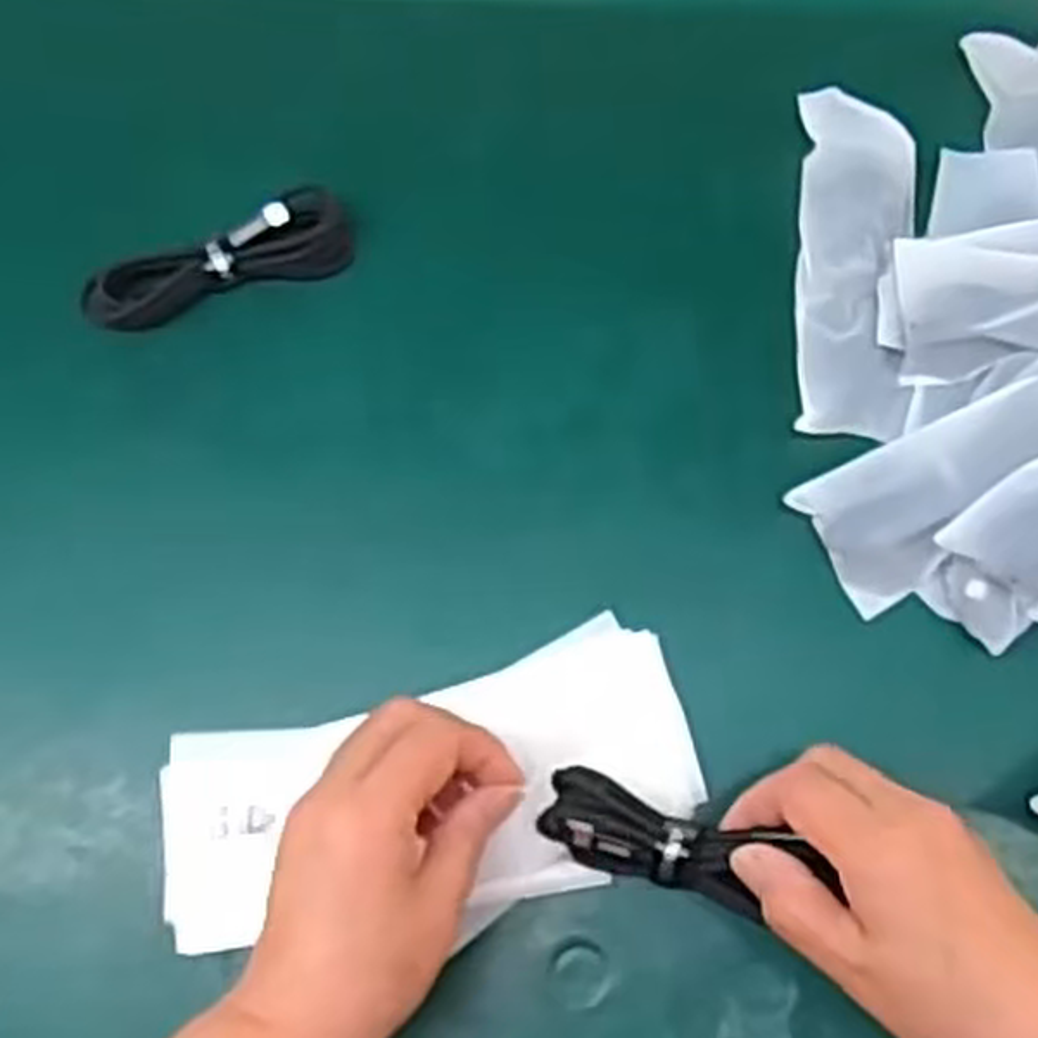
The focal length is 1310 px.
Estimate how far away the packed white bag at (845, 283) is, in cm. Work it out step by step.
Endpoints: (854, 97), (849, 435)
Actual size ≈ 14.5 cm
Size in the image = √((854 − 849)² + (435 − 97)²) = 338 px
Distance = focal length × actual size ÷ size in the image = 1310 × 14.5 ÷ 338 = 56.2 cm
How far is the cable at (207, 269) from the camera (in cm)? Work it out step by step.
Endpoints: (79, 303), (354, 222)
Actual size ≈ 12.2 cm
Size in the image = √((354 − 79)² + (303 − 222)²) = 287 px
Distance = focal length × actual size ÷ size in the image = 1310 × 12.2 ÷ 287 = 55.7 cm
